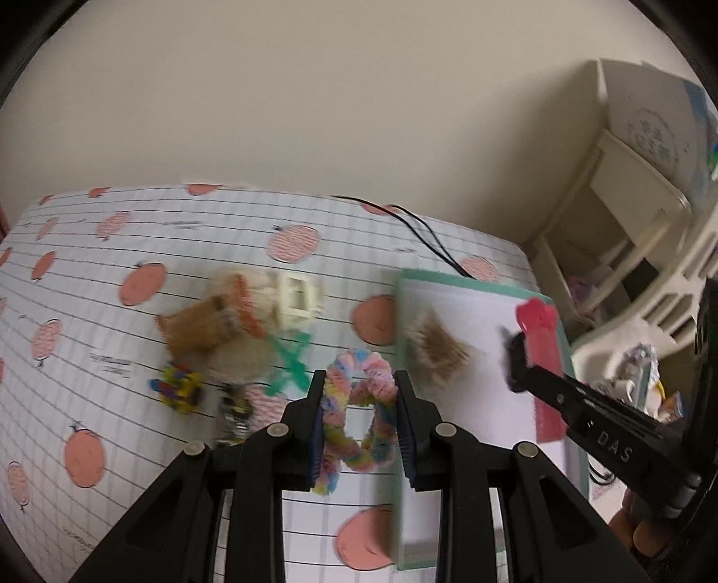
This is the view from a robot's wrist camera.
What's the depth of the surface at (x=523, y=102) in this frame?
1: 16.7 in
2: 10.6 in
2
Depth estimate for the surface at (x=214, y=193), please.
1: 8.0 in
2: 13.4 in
2
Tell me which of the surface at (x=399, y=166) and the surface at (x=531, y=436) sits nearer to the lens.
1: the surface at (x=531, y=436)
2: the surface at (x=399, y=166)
1
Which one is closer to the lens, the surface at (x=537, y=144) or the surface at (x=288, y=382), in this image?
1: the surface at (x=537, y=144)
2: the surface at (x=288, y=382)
2
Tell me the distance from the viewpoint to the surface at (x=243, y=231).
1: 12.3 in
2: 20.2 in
1
